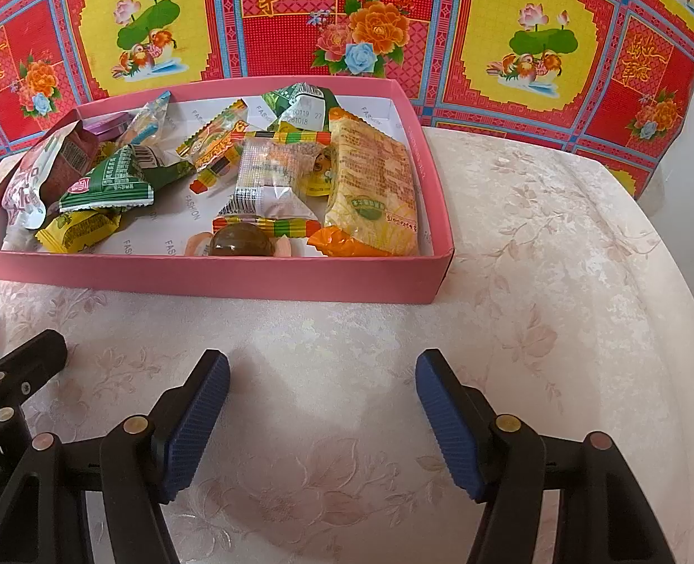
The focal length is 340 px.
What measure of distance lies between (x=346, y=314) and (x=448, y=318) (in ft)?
0.141

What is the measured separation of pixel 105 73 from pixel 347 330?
276 millimetres

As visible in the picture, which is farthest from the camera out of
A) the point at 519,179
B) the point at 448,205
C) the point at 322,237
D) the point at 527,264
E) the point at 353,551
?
the point at 519,179

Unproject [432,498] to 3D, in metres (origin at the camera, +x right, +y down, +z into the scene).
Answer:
(0.030, 0.073, 0.098)

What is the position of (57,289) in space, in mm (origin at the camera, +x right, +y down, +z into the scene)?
(-151, 6, 133)

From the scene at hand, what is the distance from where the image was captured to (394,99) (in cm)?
21.9

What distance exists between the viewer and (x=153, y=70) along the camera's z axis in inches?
7.79

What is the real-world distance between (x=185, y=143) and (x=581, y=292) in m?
0.240

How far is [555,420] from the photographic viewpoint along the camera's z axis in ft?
0.372

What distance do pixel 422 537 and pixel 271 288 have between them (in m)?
0.108

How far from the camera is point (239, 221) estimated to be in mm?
147

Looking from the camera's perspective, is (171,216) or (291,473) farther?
(171,216)

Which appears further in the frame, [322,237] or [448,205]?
[448,205]

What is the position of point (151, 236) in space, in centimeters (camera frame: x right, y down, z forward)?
(-10.1, -2.3, 15.7)

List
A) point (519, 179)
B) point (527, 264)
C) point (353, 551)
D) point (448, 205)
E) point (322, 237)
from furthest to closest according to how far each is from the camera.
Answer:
point (519, 179), point (448, 205), point (527, 264), point (322, 237), point (353, 551)

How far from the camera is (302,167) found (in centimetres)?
14.9

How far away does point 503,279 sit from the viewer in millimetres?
154

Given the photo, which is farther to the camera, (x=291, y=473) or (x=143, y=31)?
(x=143, y=31)

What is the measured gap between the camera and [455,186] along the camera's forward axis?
0.637ft

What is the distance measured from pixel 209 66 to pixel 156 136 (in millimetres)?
67

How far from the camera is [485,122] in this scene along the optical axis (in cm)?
24.4

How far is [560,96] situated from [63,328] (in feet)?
1.208

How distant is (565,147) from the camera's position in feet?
0.835
